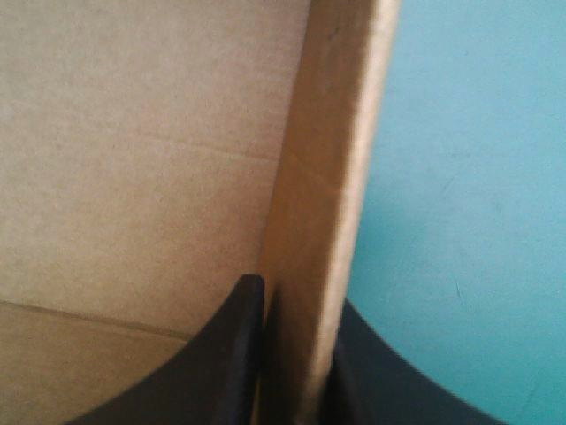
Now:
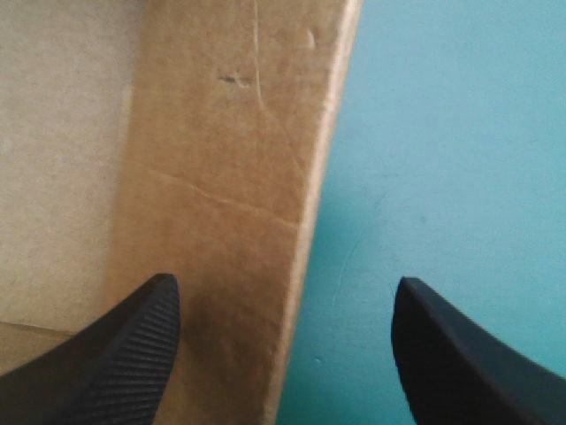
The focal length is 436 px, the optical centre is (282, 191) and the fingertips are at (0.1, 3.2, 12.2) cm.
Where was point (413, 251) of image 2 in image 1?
[485, 243]
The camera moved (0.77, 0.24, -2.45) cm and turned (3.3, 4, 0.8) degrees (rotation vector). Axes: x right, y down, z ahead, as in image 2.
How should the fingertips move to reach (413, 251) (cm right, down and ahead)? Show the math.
Same point in image 1: (485, 243)
Lens distortion: small
With the camera's turn undone = (485, 243) rotated by (-3.3, -4, -0.8) degrees = (451, 264)
Disparity in x = 451 - 413 = 38 px
Pixels from centre = 451 - 282 = 169 px
Depth = (focal length · move right - pixels from centre · move ahead) / disparity = (436 · 0.77 - 169 · (-2.45)) / 38 = (335.72 - (-414.05)) / 38 = 749.77 / 38 = 19.7 cm
Right of the camera = (x - centre x) · depth / focal length = (413 - 282) · 19.7 / 436 = 5.9 cm
Down from the camera = (y - centre y) · depth / focal length = (251 - 191) · 19.7 / 436 = 2.7 cm
From the fingertips = (right, down, depth) - fingertips = (5.9, 2.7, 19.7) - (0.1, 3.2, 12.2) = (5.8, -0.5, 7.5) cm
Would the fingertips close on that exact spot? no
